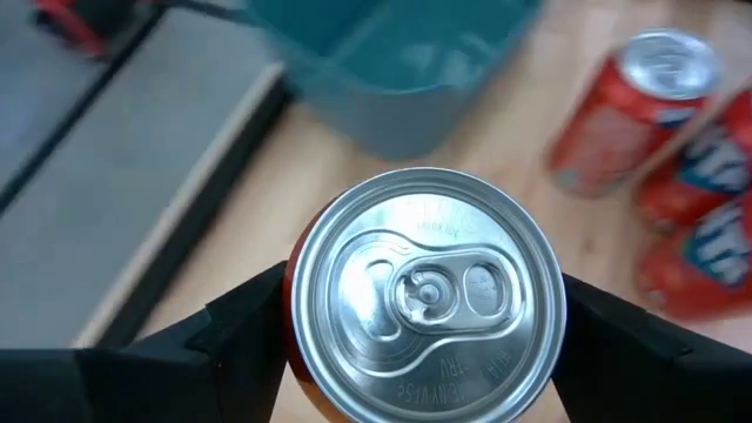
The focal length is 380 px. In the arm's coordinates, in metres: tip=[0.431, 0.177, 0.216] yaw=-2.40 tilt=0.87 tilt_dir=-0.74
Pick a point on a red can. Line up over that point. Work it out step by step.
Red can: at (427, 288)
Where the gripper would land: (414, 281)
Gap right in the image ≈ 0.003 m
Gap up in the image ≈ -0.013 m
Image right, in the arm's axes = (cos(yaw), sin(yaw)) = (cos(-2.40), sin(-2.40)) = (-0.737, -0.675)
Image up, in the arm's axes = (-sin(yaw), cos(yaw)) = (0.675, -0.737)
Move = gap right × image right + gap up × image up = 0.003 × (-0.737, -0.675) + (-0.013) × (0.675, -0.737) = (-0.011, 0.008) m
Goal = tip + move = (0.431, 0.177) + (-0.011, 0.008) = (0.420, 0.185) m
Distance to move = √((-0.011)² + 0.008²) = 0.014 m
Lined up to begin with (within 0.02 m)? 0.014 < 0.02, so yes
